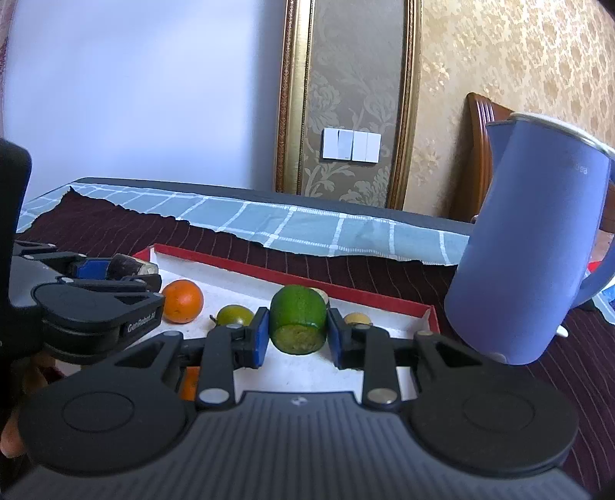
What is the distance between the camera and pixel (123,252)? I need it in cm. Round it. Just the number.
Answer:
35
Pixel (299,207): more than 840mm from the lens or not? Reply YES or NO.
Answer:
NO
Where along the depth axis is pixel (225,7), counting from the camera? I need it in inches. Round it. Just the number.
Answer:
26
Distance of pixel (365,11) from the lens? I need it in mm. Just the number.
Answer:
612
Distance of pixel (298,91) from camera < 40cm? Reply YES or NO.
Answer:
NO
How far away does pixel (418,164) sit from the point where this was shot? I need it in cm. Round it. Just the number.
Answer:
88
